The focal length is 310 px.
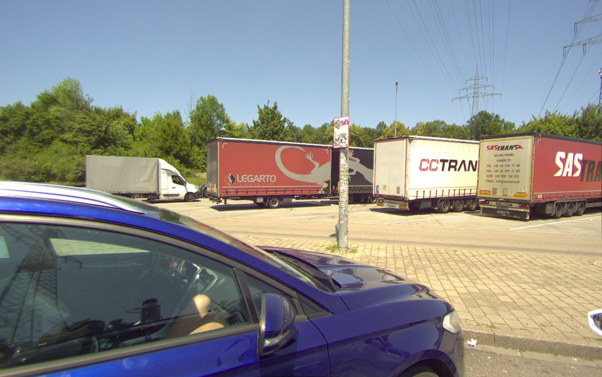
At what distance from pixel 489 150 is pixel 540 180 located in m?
2.55

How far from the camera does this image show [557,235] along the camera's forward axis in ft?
33.0

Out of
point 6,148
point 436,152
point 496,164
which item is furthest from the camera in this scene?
point 6,148

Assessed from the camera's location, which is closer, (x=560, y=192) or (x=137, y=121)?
(x=560, y=192)

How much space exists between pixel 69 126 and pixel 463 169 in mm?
47909

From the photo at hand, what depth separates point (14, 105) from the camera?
39201mm

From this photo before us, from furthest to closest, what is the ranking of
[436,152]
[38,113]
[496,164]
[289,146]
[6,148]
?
[38,113] → [6,148] → [289,146] → [436,152] → [496,164]

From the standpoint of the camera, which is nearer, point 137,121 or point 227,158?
point 227,158

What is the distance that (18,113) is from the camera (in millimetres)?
37904

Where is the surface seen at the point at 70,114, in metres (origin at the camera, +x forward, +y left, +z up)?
(41.50, 31.34, 9.89)

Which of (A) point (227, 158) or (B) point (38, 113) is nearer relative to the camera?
(A) point (227, 158)

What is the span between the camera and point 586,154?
17.4 m

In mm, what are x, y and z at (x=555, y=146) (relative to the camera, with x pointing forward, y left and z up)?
(15481, -12652, 2146)

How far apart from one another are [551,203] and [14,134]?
174 ft

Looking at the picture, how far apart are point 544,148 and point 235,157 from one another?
15.8 metres

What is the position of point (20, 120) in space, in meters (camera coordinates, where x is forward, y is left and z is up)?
(37.91, 34.70, 8.31)

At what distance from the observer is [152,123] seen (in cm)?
4259

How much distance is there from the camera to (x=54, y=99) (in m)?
43.6

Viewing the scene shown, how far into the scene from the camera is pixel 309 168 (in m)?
20.4

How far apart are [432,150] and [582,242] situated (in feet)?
28.5

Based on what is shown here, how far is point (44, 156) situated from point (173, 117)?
1561cm

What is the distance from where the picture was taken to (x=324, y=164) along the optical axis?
20.9 metres

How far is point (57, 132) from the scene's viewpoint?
42.7 metres
